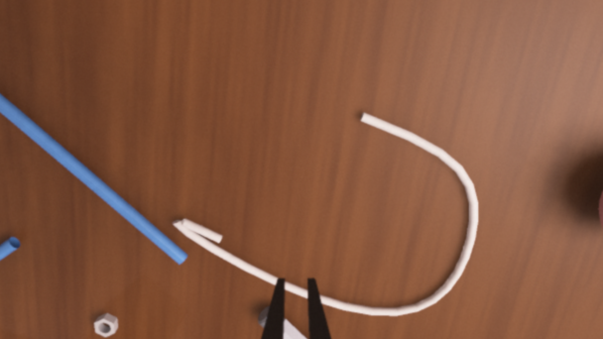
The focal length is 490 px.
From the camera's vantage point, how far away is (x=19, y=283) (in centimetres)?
24.2

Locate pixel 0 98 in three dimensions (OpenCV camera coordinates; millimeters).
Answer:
(-127, -30, 206)

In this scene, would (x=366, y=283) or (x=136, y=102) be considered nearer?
(x=136, y=102)

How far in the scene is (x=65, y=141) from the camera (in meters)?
0.217

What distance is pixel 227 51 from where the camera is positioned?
20.4 centimetres

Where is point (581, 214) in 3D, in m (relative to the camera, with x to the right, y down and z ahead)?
(0.130, 0.021, 0.228)

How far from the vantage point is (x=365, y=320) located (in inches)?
9.76

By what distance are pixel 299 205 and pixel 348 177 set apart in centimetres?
2.6

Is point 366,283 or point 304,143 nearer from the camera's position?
point 304,143

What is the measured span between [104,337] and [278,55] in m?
0.170

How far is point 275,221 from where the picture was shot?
0.230m

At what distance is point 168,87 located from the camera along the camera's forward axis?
209 mm

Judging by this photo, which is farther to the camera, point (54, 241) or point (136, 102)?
point (54, 241)

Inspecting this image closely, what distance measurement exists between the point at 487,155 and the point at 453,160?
0.016m

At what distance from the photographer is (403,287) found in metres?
0.242

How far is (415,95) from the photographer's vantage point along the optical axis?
0.210m

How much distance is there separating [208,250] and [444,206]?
0.112 meters
